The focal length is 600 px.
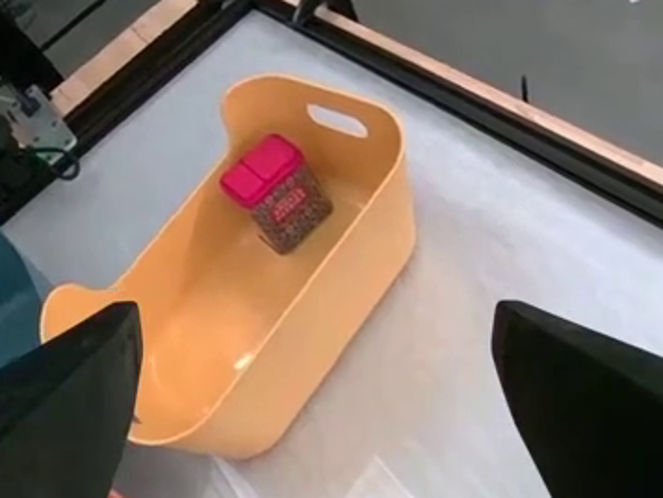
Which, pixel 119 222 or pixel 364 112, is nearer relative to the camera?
pixel 364 112

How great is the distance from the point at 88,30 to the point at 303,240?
2632 mm

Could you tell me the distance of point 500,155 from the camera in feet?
1.709

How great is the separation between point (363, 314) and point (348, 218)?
0.105 meters

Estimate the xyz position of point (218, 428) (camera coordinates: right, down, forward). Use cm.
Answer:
(-6.8, 10.6, 35.8)

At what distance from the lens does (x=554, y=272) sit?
0.453 m

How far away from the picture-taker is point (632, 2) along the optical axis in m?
1.667

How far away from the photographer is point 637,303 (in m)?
0.423

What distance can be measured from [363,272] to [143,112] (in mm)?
444

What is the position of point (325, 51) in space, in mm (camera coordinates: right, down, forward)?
(-8, -219, 664)

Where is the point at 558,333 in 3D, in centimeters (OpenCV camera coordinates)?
(3.3, 1.2, 9.4)

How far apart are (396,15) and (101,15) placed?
1.546 metres

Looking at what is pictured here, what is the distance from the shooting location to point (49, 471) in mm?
69

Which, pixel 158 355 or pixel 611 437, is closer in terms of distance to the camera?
pixel 611 437

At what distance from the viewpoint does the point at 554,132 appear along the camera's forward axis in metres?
0.500

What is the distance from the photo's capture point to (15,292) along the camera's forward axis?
594mm

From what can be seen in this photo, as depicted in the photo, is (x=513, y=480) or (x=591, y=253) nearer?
(x=513, y=480)

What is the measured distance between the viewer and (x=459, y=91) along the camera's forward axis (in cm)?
56.1

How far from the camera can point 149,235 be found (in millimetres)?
613

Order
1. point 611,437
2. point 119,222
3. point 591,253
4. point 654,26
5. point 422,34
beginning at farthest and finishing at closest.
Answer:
point 422,34, point 654,26, point 119,222, point 591,253, point 611,437

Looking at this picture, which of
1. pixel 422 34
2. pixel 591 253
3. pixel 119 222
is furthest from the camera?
pixel 422 34

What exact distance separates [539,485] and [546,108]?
4.417ft

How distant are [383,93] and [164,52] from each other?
0.337 m
